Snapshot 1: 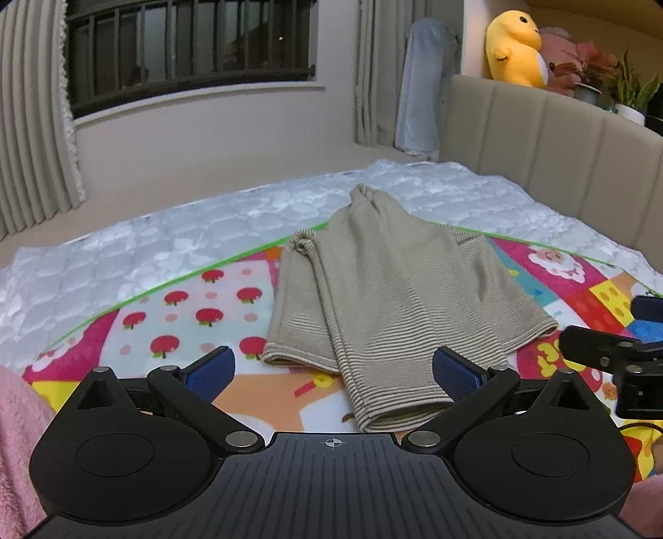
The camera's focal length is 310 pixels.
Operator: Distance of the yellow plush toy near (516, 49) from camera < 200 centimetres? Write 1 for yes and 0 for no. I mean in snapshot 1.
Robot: 1
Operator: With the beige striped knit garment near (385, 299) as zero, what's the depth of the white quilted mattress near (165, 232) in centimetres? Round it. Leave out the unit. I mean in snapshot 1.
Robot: 17
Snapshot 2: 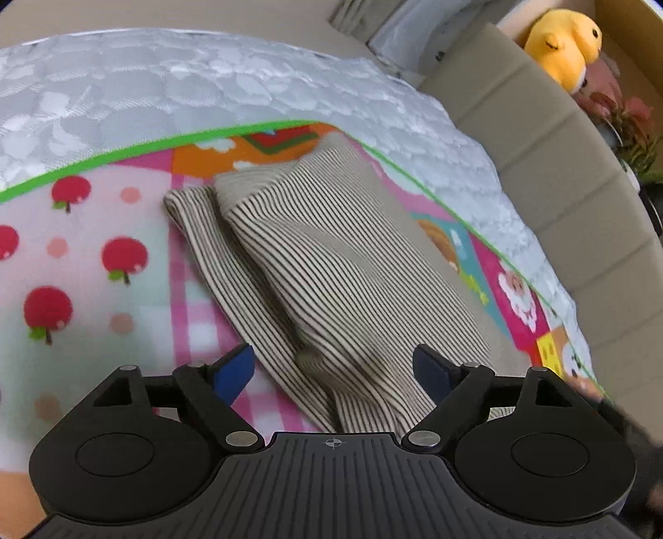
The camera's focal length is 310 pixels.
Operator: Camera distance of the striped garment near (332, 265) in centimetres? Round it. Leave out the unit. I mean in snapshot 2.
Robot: 16
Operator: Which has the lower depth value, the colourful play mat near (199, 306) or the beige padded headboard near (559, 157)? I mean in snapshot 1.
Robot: colourful play mat
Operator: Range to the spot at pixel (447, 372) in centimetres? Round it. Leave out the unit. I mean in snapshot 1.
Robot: 12
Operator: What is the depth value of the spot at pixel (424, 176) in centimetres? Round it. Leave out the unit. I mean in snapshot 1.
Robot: 79
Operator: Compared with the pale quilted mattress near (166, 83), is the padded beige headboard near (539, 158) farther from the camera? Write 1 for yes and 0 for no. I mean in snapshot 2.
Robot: 1
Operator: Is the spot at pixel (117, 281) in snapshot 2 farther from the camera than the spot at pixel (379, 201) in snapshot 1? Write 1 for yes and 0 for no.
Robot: 0
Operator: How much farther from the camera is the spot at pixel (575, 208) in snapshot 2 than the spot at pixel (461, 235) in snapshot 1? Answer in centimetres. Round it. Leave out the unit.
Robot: 15
